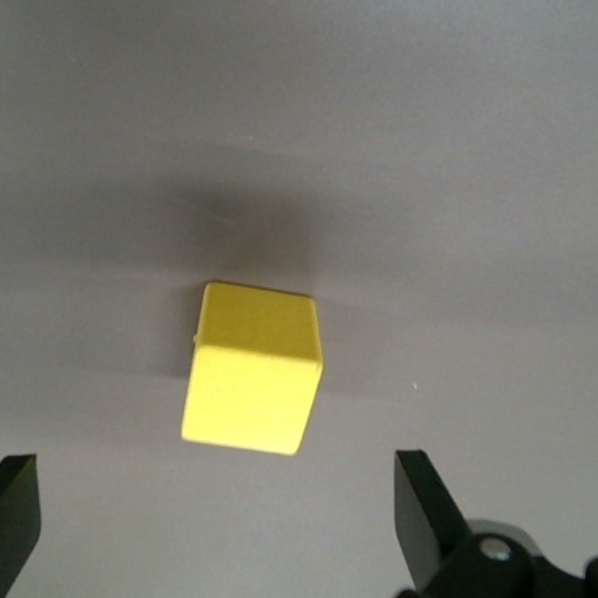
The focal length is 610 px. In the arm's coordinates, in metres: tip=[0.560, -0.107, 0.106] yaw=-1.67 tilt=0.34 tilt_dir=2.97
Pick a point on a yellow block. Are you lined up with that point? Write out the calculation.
Yellow block: at (258, 350)
Going straight down, the gripper lands at: (236, 263)
Error right in the image ≈ 0.010 m
Error up in the image ≈ -0.014 m
Image right, in the arm's axes = (cos(yaw), sin(yaw)) = (cos(-1.67), sin(-1.67)) = (-0.099, -0.995)
Image up, in the arm's axes = (-sin(yaw), cos(yaw)) = (0.995, -0.099)
Move = error right × image right + error up × image up = 0.010 × (-0.099, -0.995) + (-0.014) × (0.995, -0.099) = (-0.015, -0.009) m
New position = tip + move = (0.560, -0.107) + (-0.015, -0.009) = (0.545, -0.116) m
Distance to move = √((-0.015)² + (-0.009)²) = 0.017 m
Lined up (within 0.02 m)? 0.017 < 0.02, so yes
